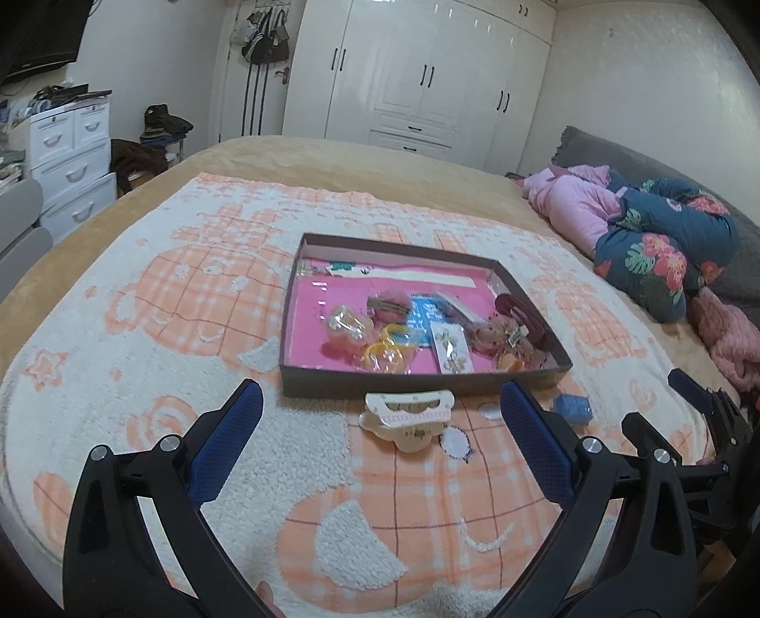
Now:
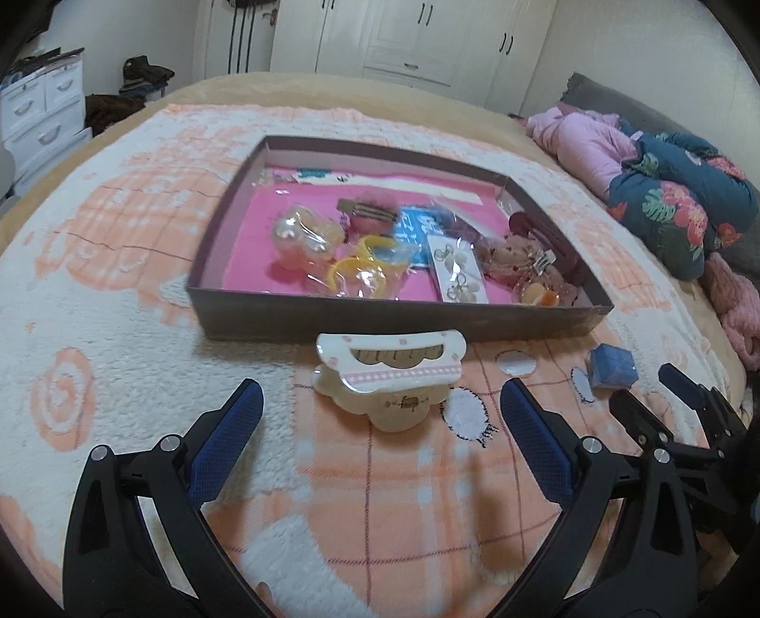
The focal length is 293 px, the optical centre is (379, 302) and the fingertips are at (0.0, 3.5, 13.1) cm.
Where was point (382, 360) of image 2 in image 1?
[402, 408]
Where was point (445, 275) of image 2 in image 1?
[443, 352]
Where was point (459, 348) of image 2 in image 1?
[450, 401]
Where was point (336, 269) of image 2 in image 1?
[369, 351]
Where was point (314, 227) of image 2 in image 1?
[354, 323]
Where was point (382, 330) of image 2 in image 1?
[401, 391]
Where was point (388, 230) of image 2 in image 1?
[402, 320]
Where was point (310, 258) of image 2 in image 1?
[353, 344]
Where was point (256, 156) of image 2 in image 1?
[299, 253]
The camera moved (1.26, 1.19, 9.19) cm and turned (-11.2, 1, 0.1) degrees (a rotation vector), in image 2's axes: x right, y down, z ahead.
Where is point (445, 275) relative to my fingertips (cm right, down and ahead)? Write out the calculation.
In image 1: (443, 352)
Lens distortion: too large to triangulate
Depth ≈ 19.9 cm
Right of the camera = (x - centre x) * depth / focal length = (445 - 379) * 19.9 / 293 = 4.5 cm
Down from the camera = (y - centre y) * depth / focal length = (275 - 302) * 19.9 / 293 = -1.8 cm
From the fingertips = (right, down, depth) - fingertips = (4.5, -1.8, 19.9) - (0.0, 3.5, 13.1) = (4.5, -5.3, 6.8) cm
Would closing now pinch that exact spot? no
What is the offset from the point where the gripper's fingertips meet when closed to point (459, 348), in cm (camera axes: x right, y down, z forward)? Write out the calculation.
In image 1: (450, 401)
Lens distortion: too large to triangulate
Depth ≈ 14.3 cm
Right of the camera = (x - centre x) * depth / focal length = (459 - 379) * 14.3 / 293 = 3.9 cm
Down from the camera = (y - centre y) * depth / focal length = (348 - 302) * 14.3 / 293 = 2.2 cm
From the fingertips = (right, down, depth) - fingertips = (3.9, 2.2, 14.3) - (0.0, 3.5, 13.1) = (3.9, -1.3, 1.2) cm
Would closing now pinch that exact spot? maybe
